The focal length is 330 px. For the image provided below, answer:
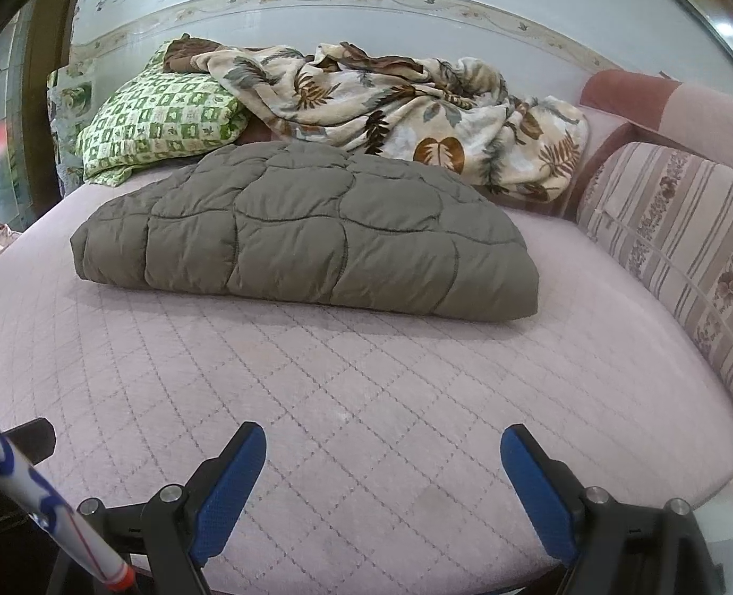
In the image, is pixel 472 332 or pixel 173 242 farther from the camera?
pixel 472 332

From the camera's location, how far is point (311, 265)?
0.274 m

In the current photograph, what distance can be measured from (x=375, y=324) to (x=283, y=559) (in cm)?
21.4

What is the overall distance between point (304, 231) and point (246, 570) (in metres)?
0.255

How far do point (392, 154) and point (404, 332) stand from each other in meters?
0.505

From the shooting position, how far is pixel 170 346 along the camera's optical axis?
247 mm

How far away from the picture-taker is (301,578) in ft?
0.423

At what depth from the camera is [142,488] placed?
0.148 m

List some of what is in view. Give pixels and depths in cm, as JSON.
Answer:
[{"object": "folded grey quilt", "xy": [309, 234], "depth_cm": 27.3}, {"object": "crumpled cream blanket", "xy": [415, 112], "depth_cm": 65.5}, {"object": "green-and-white checked pillow", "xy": [160, 123], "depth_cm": 54.6}]

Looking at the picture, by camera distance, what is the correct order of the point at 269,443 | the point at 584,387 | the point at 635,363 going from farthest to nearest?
the point at 635,363 → the point at 584,387 → the point at 269,443

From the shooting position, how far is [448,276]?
282 mm

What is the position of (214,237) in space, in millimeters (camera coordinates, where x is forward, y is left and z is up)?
(265, 134, 56)

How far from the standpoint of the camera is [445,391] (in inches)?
9.66

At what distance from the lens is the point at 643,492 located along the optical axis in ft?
0.537

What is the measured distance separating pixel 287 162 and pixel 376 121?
39.3 cm

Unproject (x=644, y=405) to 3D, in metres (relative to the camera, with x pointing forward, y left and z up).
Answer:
(0.240, -0.298, -0.106)

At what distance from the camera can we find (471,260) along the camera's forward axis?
0.942 ft

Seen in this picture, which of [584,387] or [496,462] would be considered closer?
[496,462]
